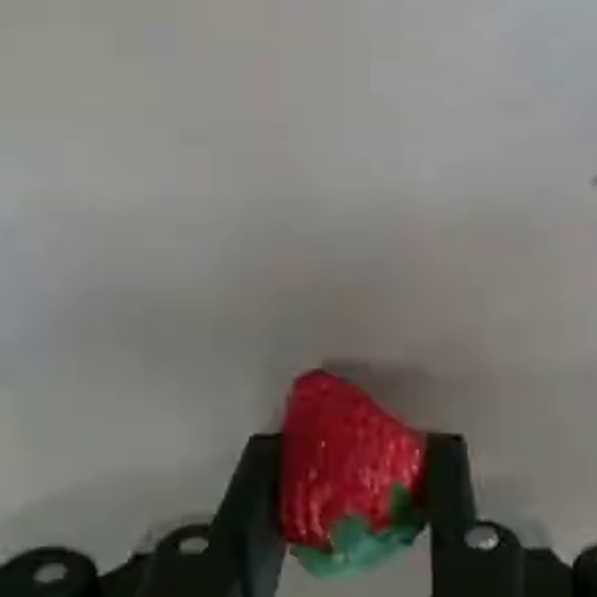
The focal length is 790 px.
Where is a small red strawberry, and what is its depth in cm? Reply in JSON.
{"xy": [347, 466], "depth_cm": 14.1}
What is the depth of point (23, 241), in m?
0.159
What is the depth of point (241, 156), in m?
0.158
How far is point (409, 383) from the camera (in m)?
0.160
